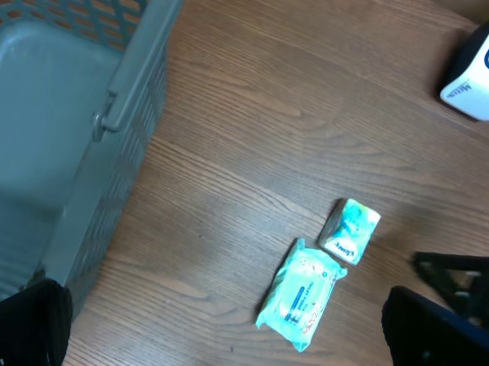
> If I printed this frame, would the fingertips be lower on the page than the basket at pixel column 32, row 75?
Yes.
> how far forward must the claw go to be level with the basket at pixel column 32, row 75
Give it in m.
About 0.371 m, forward only.
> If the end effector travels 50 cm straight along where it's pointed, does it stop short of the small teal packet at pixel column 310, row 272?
no
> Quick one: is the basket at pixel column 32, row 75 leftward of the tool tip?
yes
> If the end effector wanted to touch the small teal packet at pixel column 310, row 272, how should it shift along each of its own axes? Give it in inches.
Shift 4.3 in right, 8.6 in down and 10.4 in forward.
